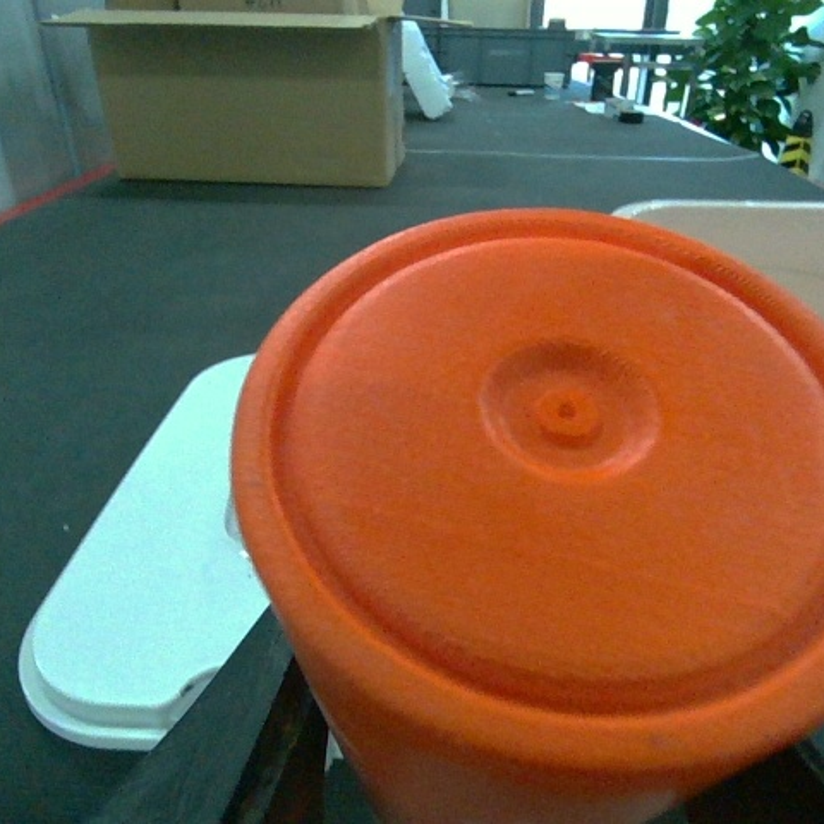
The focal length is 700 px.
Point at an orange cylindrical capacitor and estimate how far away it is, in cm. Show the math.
Pixel: (575, 498)
Endpoints: (437, 222), (716, 780)
Apparent size = sqrt((716 - 437)^2 + (780 - 222)^2) = 624 px
Real size: about 5.4 cm
Depth = focal length * real size / apparent size = 700 * 5.4 / 624 = 6.1 cm
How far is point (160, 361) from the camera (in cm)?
58.6
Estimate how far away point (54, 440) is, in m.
0.478
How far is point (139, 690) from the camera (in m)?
0.294
